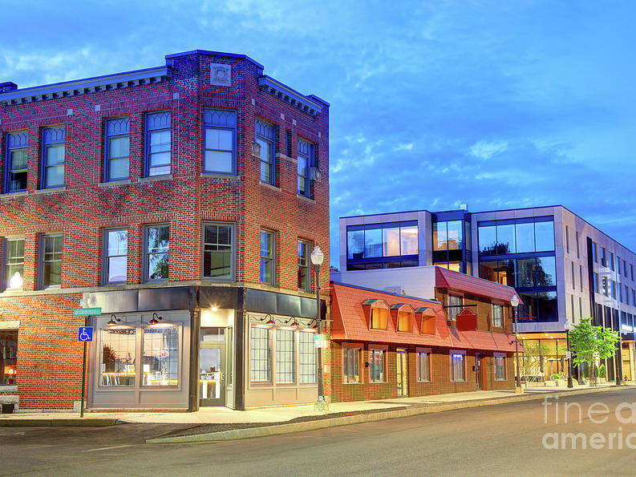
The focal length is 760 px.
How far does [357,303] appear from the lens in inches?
1324

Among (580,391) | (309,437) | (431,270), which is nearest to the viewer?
(309,437)

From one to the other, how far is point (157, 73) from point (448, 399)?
1983 centimetres

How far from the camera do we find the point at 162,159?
2776 cm

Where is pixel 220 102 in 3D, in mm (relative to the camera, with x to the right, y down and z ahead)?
(-3518, -4904, 27444)

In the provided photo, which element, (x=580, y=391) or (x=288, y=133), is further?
(x=580, y=391)

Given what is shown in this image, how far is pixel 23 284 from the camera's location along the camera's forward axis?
2872 cm

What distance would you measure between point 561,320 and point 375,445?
6555cm

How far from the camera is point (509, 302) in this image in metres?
53.1

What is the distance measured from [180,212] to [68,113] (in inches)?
246

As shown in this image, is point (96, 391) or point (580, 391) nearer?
point (96, 391)

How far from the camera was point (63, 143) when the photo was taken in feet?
95.2

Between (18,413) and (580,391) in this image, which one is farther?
(580,391)

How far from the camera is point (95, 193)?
2810cm

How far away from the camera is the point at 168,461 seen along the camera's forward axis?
14111 mm

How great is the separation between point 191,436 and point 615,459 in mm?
9654

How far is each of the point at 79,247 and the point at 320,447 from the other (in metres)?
15.4

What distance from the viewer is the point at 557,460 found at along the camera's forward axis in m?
13.4

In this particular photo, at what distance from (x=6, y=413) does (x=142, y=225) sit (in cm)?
835

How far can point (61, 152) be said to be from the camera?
29142 millimetres

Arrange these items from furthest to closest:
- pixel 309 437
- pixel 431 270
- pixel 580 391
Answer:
1. pixel 580 391
2. pixel 431 270
3. pixel 309 437

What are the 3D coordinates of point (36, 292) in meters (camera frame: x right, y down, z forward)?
(-10.41, 1.99, 28.32)

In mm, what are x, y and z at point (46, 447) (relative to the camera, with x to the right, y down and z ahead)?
(-5883, 4544, 16617)
